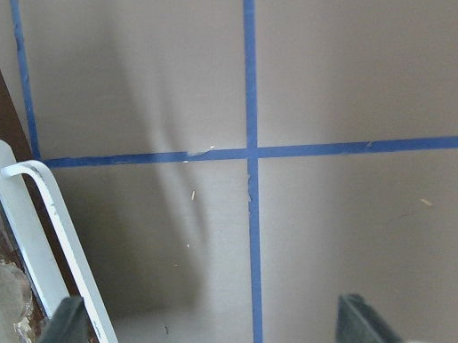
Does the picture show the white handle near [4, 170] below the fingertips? no
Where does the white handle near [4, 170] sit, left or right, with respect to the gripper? left
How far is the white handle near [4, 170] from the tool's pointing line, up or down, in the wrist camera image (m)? up by 0.035 m
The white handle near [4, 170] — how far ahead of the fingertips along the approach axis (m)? 0.131 m
